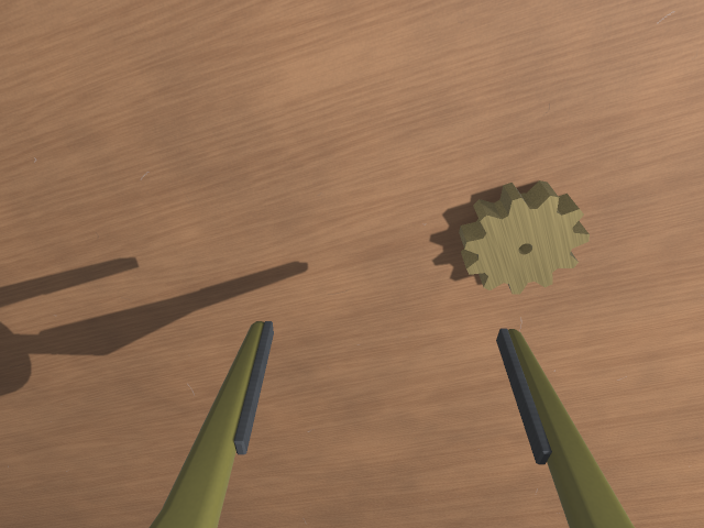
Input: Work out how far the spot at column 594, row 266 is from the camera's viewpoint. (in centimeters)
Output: 20.3 centimetres
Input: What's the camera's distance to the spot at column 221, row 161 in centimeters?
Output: 17.2 centimetres
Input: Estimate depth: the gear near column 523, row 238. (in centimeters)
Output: 17.8 centimetres
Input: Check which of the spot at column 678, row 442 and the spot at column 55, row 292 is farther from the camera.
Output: the spot at column 678, row 442
